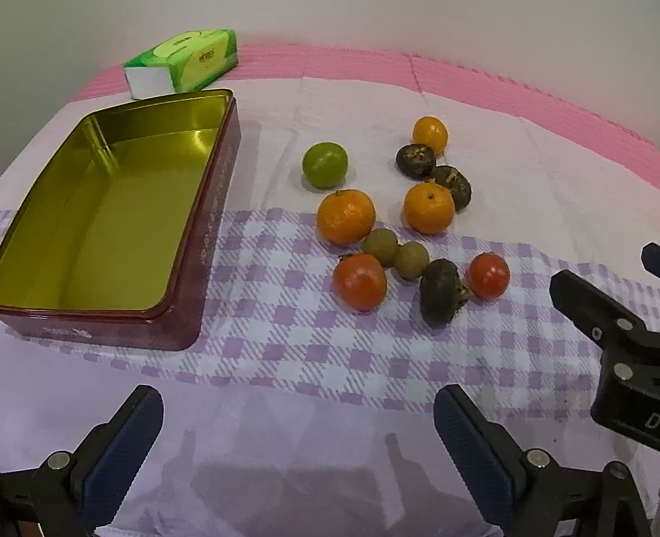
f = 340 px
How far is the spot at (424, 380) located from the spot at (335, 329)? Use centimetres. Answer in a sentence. The distance separating the spot at (424, 380) and the spot at (335, 329) is roughly 6.3 centimetres.
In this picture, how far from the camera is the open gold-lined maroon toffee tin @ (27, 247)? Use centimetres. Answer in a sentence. Seen from the camera, the open gold-lined maroon toffee tin @ (27, 247) lies at a depth of 19.2 centimetres.
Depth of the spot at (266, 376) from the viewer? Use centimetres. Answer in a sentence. Measured from the camera, the spot at (266, 376) is 18.3 centimetres away.
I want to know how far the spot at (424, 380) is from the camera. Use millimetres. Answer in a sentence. In camera coordinates, the spot at (424, 380) has a depth of 191 millimetres.
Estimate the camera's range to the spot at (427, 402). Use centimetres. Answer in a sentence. Looking through the camera, the spot at (427, 402) is about 18.4 centimetres away.
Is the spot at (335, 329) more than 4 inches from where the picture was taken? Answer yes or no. Yes.
